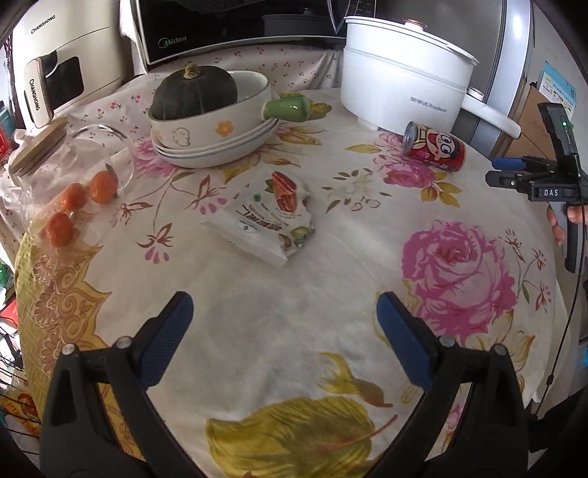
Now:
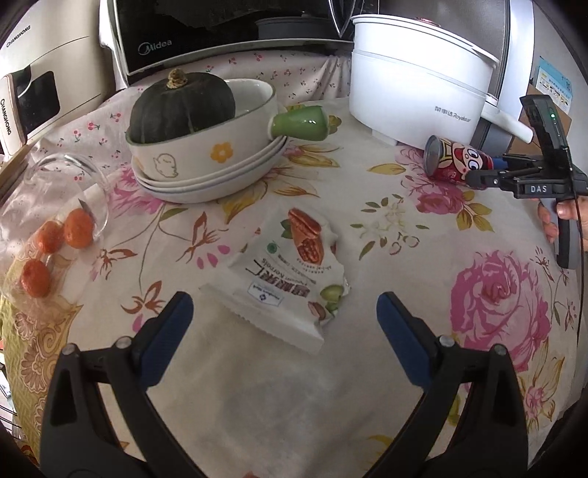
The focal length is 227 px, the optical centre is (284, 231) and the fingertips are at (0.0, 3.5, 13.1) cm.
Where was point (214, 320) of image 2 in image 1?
[209, 248]
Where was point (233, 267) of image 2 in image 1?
[227, 209]
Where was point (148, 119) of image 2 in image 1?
[169, 101]
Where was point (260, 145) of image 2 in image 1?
[254, 124]
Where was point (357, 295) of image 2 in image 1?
[320, 237]
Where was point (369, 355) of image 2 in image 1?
[324, 282]
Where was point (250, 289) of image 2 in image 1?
[237, 222]
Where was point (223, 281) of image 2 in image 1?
[219, 219]
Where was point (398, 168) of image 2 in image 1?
[374, 148]
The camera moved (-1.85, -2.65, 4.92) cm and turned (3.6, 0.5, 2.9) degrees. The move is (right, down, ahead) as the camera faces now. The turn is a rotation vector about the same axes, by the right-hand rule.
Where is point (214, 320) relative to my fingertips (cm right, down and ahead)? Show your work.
Same point in image 1: (209, 248)
Lens distortion: too large to triangulate
Depth ≈ 12.8 cm
Right of the camera ≈ -4.3 cm
Down from the camera ≈ 5.5 cm
From the fingertips = (right, down, depth) - fingertips = (-4.3, 5.5, 12.8) - (0.0, 3.5, 13.1) = (-4.3, 2.0, -0.3) cm
Is that point where the fingertips would close? no
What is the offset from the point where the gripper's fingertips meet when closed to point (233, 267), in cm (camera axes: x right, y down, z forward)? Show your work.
Same point in image 1: (227, 209)
Lens distortion: small
Without the rotation = (227, 209) rotated by (-3.6, -0.5, -2.9) degrees = (224, 226)
Shift in y = 226 - 267 = -41 px
Pixels from centre = 226 - 231 = -5 px
Depth = (focal length × move down - pixels from centre × move ahead) / shift = (227 × (-2.65) - (-5) × 4.92) / (-41) = (-601.55 - (-24.6)) / (-41) = -576.95 / (-41) = 14.1 cm
Right of the camera = (x - centre x) × depth / focal length = (233 - 284) × 14.1 / 227 = -3.2 cm
Down from the camera = (y - centre y) × depth / focal length = (267 - 231) × 14.1 / 227 = 2.2 cm
From the fingertips = (right, down, depth) - fingertips = (-3.2, 2.2, 14.1) - (0.0, 3.5, 13.1) = (-3.2, -1.3, 1.0) cm
Is that point where the fingertips would close? maybe
